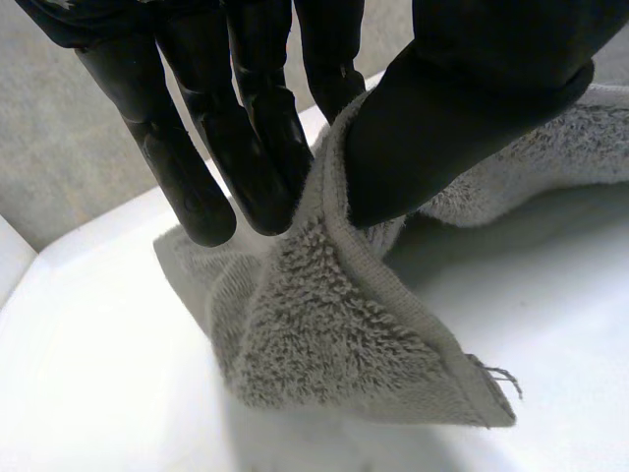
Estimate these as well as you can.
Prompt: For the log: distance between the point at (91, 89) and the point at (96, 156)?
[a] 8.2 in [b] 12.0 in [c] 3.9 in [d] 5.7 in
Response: c

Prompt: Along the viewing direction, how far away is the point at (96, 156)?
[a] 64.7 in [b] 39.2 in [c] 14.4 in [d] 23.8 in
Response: d

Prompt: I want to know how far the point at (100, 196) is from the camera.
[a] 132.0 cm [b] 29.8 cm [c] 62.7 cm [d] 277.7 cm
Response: c

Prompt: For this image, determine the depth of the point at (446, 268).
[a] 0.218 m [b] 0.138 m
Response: a

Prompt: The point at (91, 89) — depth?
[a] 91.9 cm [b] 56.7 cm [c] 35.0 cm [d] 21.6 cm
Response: b

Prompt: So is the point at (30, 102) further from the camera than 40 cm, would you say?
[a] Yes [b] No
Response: a

